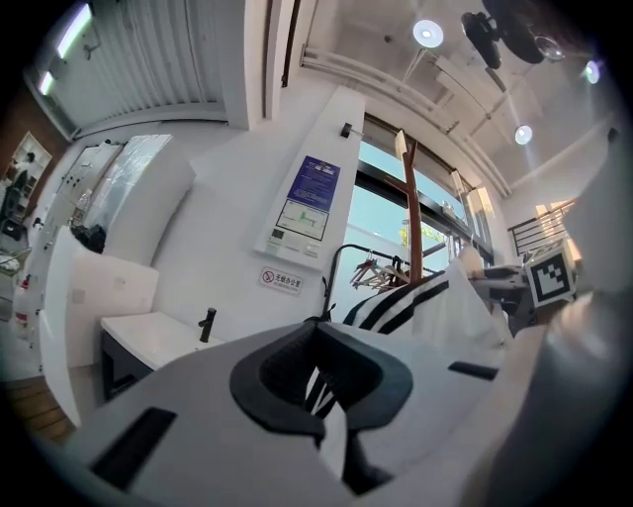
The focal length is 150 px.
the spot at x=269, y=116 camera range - 45 in.
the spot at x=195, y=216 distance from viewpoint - 31 in.
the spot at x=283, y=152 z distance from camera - 42 in.
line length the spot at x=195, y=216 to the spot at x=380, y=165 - 89 in.
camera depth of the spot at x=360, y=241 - 57 in.
